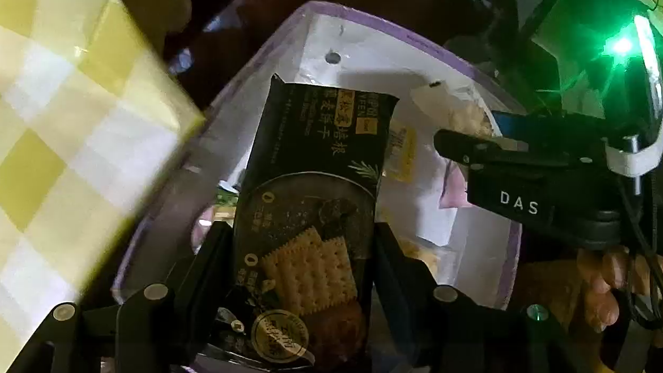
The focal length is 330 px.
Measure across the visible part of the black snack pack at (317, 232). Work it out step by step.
True size ≈ 4.7 cm
Opposite edges: (235, 218), (371, 242)
Size in the image = √((371 - 235)² + (242 - 218)²) = 138 px
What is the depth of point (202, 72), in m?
1.038
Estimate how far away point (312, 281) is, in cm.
9.7
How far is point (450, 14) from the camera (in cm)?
133.7
